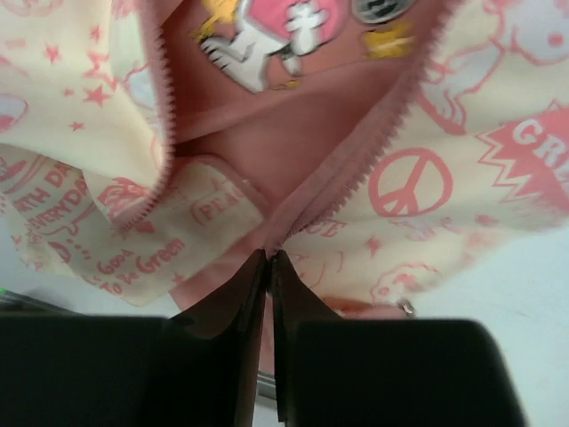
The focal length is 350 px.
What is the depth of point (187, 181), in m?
0.25
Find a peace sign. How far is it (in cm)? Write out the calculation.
Pixel: (400, 202)
Opposite edges: (369, 192), (450, 172)
Size in the image = sqrt((450 - 369)**2 + (192 - 172)**2) = 83 px
True size ~ 5.5 cm
Distance from the camera = focal length * true size / size in the image = 350 * 5.5 / 83 = 23.2 cm
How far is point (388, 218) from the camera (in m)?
0.25
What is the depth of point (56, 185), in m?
0.21
